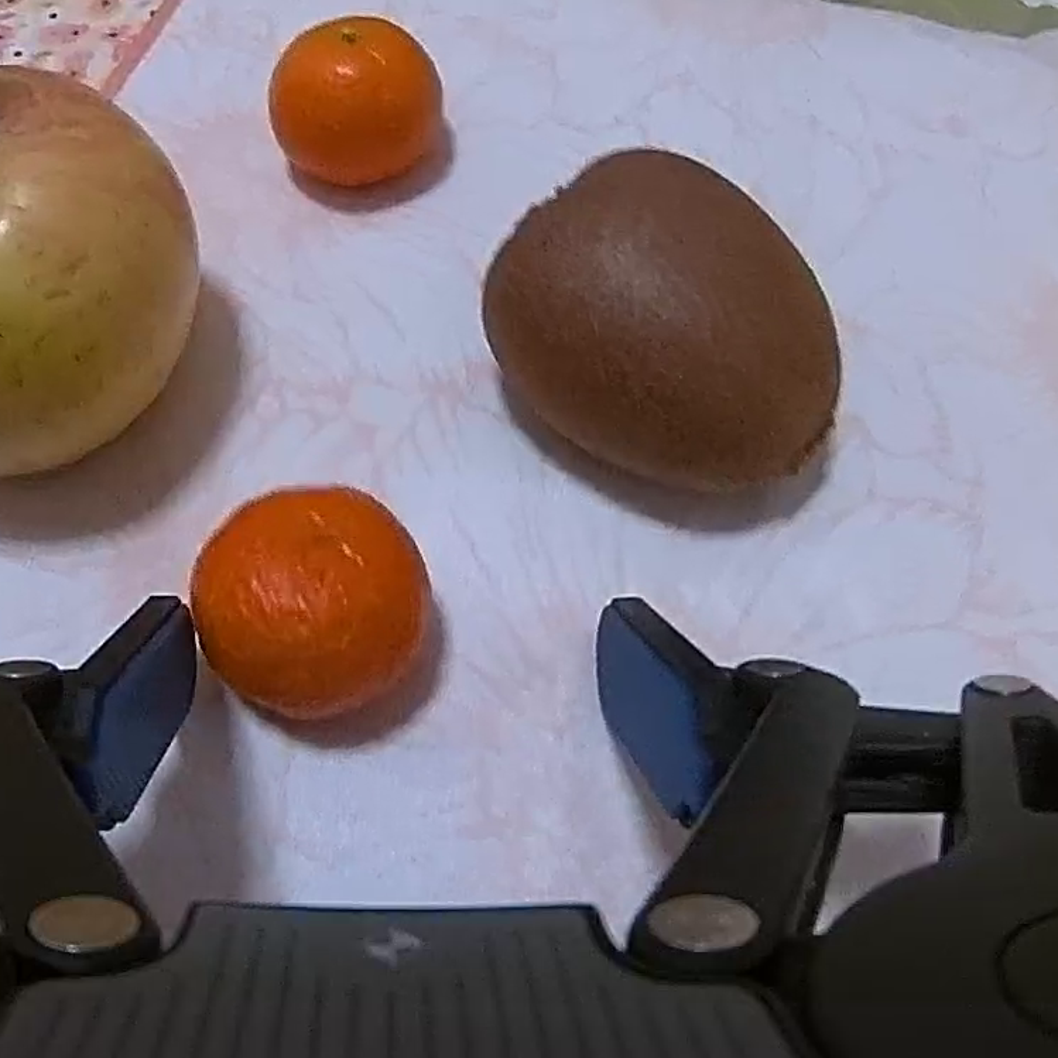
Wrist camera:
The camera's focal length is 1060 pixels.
Input: Can I get the width of the brown kiwi in cm?
Output: 6.2cm
Input: Find the true width of the mandarin seen at <355, 102>. Give it in cm.
Output: 3.6cm
Input: please estimate depth for the brown kiwi
Give it in cm.
Output: 16.0cm
Input: Which one is less deep in the scene, the big orange seen at <307, 593> or the mandarin seen at <355, 102>?
Output: the big orange
